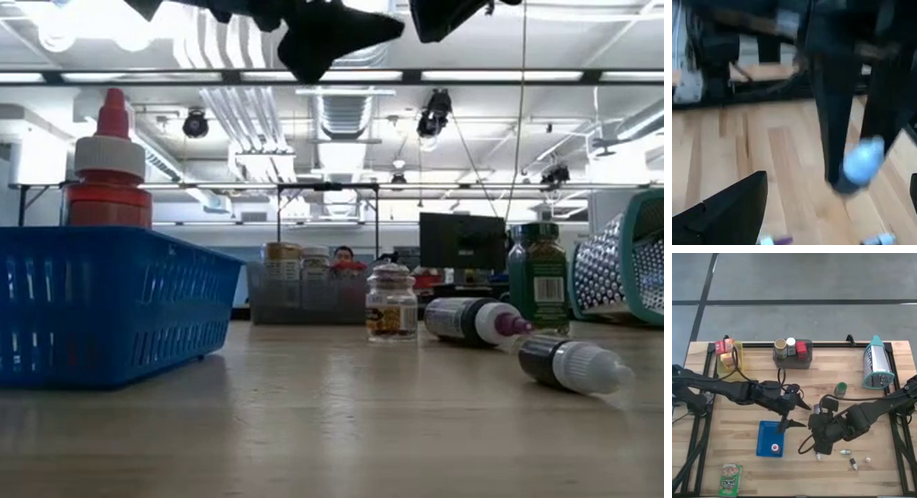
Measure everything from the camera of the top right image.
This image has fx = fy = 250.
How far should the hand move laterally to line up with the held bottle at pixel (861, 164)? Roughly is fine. Estimate: 1cm right.
